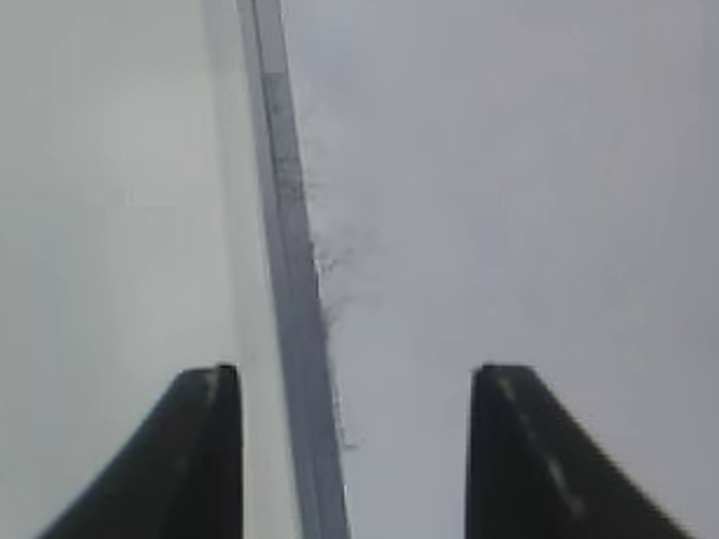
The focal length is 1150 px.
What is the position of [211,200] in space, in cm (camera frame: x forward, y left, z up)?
(45.5, 5.9, 2.7)

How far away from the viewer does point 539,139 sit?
0.459 m

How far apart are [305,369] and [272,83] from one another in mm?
119

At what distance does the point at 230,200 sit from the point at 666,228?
6.68 inches

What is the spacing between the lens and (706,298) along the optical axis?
0.440 m

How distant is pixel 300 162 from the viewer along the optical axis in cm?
45.6

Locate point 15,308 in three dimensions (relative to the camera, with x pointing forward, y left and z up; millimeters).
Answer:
(443, 132, -15)

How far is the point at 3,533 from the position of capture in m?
0.419

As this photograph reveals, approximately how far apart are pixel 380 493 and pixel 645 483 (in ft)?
0.306

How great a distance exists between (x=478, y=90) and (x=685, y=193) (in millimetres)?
90

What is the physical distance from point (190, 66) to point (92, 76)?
1.61 inches

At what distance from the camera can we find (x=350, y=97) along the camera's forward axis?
46.4 cm

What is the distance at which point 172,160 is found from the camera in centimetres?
46.0

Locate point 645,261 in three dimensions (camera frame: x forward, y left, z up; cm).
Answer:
(44.5, -10.9, 0.4)

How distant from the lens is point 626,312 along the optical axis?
439 millimetres

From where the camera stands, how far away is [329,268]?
444mm

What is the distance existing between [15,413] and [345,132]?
0.165 metres

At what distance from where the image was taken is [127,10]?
47.9 cm
